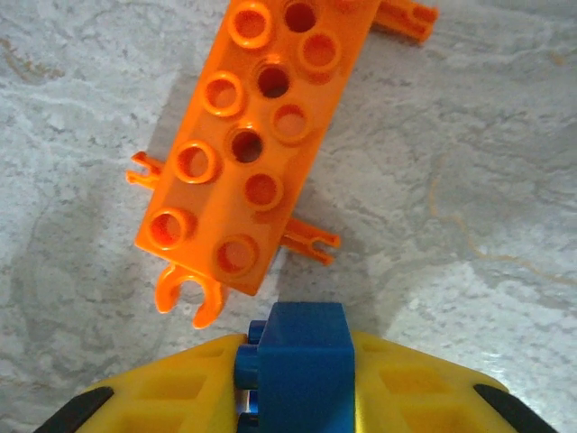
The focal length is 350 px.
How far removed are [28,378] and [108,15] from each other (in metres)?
0.110

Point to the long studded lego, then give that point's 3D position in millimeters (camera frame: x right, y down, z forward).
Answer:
(261, 144), at (-7, -17, 84)

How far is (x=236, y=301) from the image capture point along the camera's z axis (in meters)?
0.101

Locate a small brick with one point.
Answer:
(297,365)

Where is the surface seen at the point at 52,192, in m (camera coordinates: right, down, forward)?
(-0.070, -0.007, 0.103)

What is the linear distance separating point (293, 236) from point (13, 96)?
0.092 m

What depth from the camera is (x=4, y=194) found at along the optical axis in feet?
0.340

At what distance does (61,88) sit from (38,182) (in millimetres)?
28

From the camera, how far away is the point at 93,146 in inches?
4.00

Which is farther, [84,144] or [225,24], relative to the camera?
[84,144]

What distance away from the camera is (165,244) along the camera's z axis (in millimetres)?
79

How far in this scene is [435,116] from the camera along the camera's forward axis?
0.096m

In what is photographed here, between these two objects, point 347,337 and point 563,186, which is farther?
point 563,186

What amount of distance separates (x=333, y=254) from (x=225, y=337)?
0.117 feet

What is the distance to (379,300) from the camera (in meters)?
0.099

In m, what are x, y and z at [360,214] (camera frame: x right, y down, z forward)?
(0.020, -0.001, 0.098)

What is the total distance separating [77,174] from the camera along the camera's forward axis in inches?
4.02

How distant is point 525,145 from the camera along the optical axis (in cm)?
9.5
